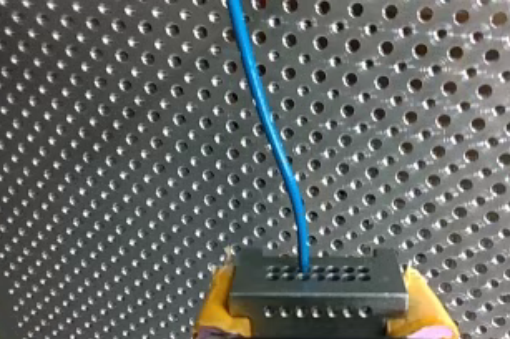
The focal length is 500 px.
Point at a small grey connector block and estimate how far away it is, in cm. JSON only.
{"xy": [336, 301], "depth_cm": 11.3}
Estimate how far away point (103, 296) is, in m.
0.449
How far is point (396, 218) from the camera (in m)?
0.344
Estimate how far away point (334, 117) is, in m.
0.325
